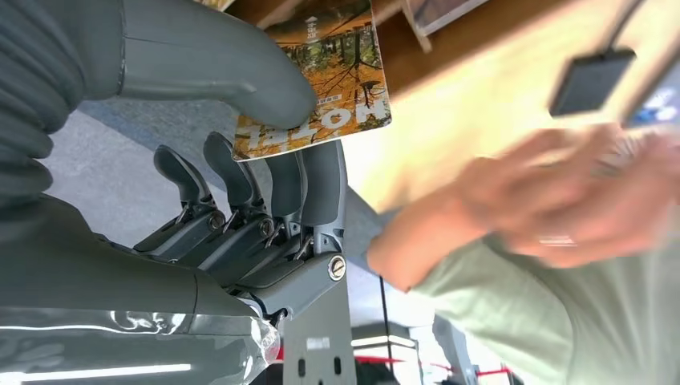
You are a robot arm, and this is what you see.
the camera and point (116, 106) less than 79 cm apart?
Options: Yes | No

No

